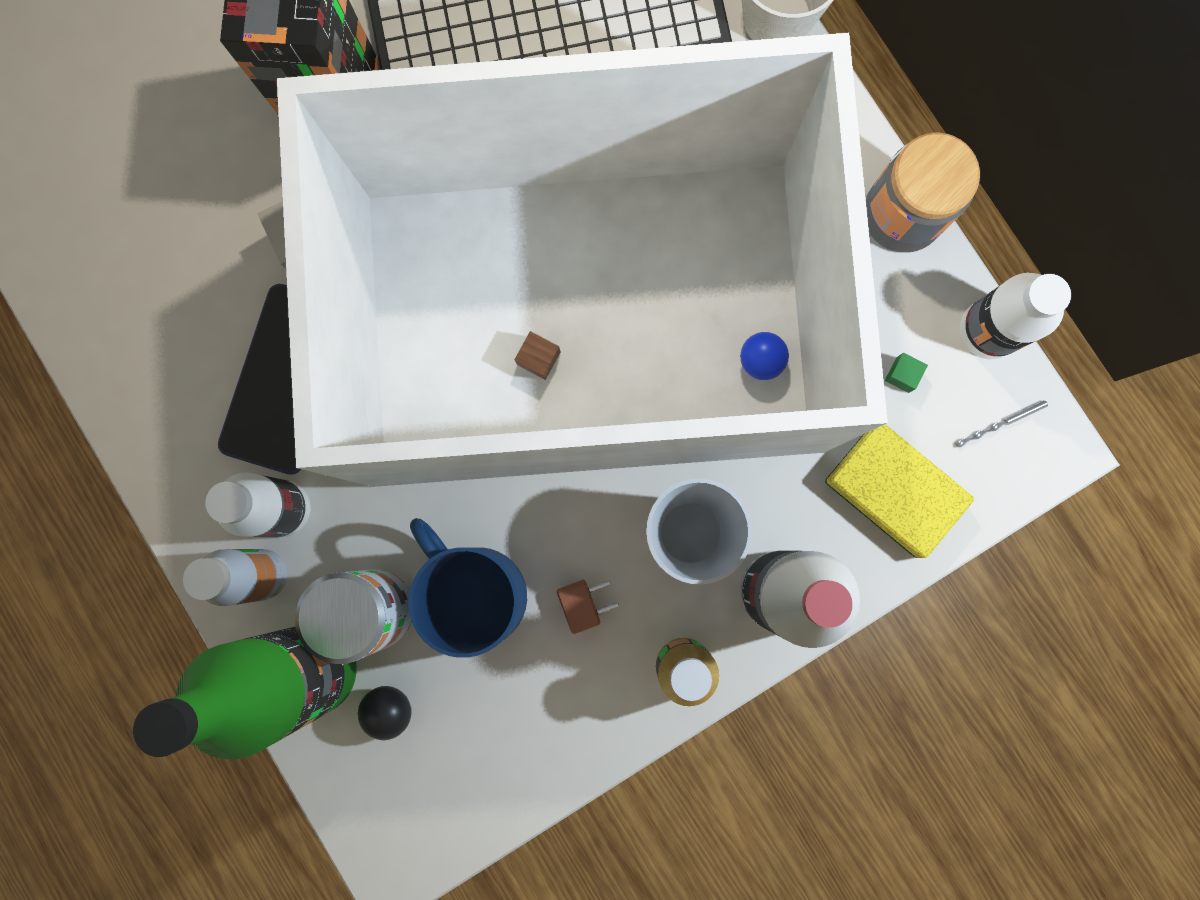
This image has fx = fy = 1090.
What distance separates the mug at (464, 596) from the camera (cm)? about 90.9 centimetres
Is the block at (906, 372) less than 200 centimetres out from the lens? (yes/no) yes
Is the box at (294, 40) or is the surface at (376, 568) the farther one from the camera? the surface at (376, 568)
